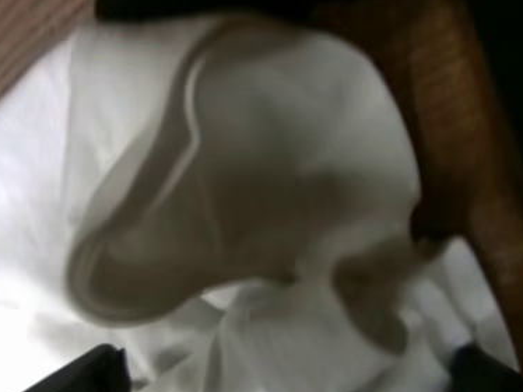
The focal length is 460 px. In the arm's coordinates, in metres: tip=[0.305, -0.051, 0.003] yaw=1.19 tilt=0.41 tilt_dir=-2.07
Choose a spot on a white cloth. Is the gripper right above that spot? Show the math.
White cloth: at (160, 109)
Where the gripper would land: (289, 368)
Gap right in the picture ~ -0.031 m
Gap up in the picture ~ 0.050 m
Picture right, in the arm's axes = (cos(yaw), sin(yaw)) = (cos(1.19), sin(1.19)) = (0.372, 0.928)
Picture up, in the arm's axes = (-sin(yaw), cos(yaw)) = (-0.928, 0.372)
Move = gap right * picture right + gap up * picture up = -0.031 * (0.372, 0.928) + 0.050 * (-0.928, 0.372) = (-0.058, -0.010) m
Target = tip + move = (0.305, -0.051) + (-0.058, -0.010) = (0.247, -0.061) m
Distance to move = sqrt((-0.058)**2 + (-0.010)**2) = 0.059 m
Lined up (within 0.02 m)? 0.059 >= 0.02, so no
